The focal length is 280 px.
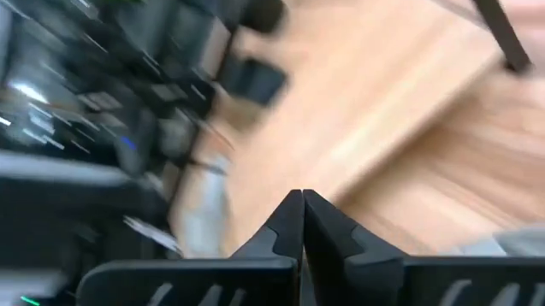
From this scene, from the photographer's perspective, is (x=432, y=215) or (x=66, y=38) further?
(x=66, y=38)

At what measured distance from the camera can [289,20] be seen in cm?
52.7

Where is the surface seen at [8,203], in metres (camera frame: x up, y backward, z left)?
(-0.108, -0.607, 0.570)

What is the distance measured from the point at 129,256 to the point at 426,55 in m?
0.763

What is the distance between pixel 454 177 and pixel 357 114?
11.0 centimetres

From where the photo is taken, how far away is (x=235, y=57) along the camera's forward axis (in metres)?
0.617

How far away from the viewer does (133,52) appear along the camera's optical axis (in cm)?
58.9

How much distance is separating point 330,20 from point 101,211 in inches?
27.35

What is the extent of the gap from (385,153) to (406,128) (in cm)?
3.5

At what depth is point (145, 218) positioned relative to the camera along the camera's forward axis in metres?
0.780

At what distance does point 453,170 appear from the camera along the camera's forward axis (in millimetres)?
255

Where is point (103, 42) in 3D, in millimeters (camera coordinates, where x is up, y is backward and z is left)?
(226, -568, 343)

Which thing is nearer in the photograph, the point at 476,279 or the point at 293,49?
the point at 476,279

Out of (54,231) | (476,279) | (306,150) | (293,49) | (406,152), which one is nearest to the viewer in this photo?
(476,279)

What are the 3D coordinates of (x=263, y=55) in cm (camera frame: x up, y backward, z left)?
(20.0, -57.2, 1.7)

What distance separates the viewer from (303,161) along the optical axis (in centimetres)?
34.7

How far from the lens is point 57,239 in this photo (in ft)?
2.049

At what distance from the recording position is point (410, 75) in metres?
0.262

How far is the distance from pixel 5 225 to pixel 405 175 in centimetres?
76.8

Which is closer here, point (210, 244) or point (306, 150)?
point (306, 150)

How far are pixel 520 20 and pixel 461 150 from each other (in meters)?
0.124

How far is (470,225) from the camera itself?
23.5cm

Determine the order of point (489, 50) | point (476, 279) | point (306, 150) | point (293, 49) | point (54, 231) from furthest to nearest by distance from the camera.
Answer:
point (54, 231)
point (293, 49)
point (306, 150)
point (489, 50)
point (476, 279)
